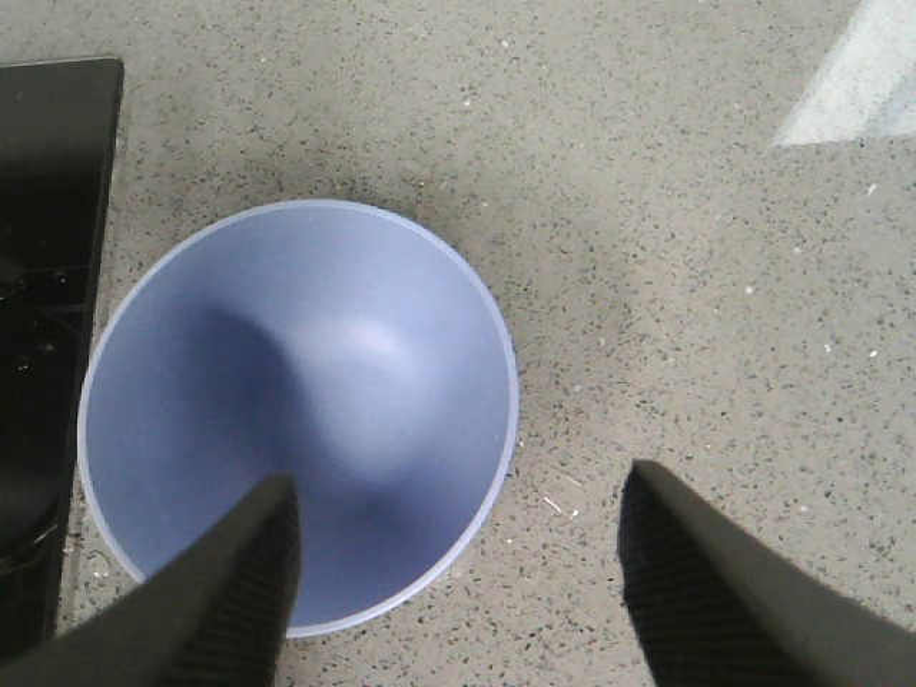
How much approach distance remains between the fingertips and the light blue bowl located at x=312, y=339? Give it in centimeters. A rough figure will do. Don't use digits. Nineteen centimetres
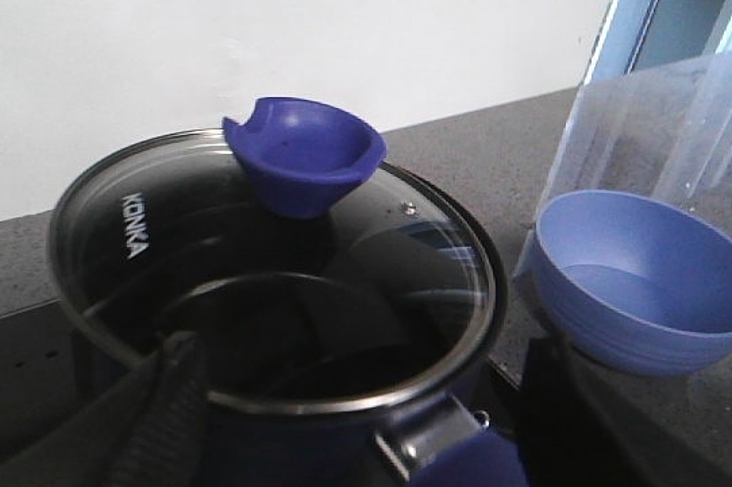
How much approach distance remains between the fingertips and the blue bowl located at x=648, y=288? Give it in centimeters. A rough figure will do. Don't use digits. Thirty-three centimetres
